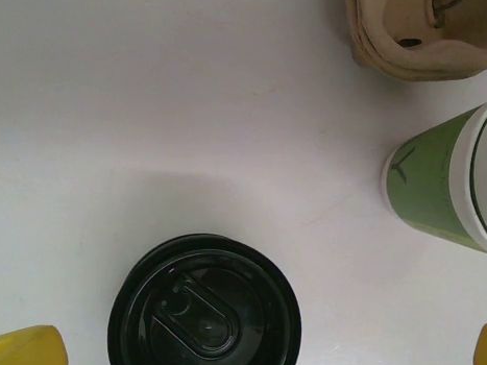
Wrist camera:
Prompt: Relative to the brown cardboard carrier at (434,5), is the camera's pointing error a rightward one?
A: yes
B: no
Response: B: no

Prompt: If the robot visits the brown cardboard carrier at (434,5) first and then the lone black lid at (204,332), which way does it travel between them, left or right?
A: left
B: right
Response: A: left

